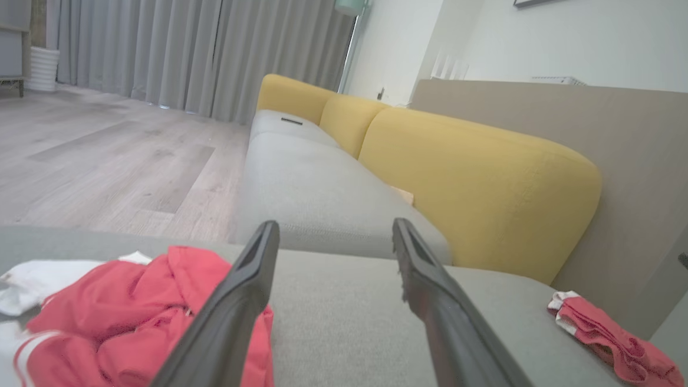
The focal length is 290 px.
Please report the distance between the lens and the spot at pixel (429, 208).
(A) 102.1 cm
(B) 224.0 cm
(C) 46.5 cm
(A) 102.1 cm
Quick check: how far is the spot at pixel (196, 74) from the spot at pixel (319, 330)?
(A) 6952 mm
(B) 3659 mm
(B) 3659 mm
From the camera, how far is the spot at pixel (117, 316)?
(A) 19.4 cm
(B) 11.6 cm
(A) 19.4 cm
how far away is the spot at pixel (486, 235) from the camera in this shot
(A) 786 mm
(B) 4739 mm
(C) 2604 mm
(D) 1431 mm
(A) 786 mm
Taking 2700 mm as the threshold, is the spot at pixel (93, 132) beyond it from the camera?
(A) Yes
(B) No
(B) No
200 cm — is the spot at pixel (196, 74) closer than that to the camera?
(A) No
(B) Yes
(A) No
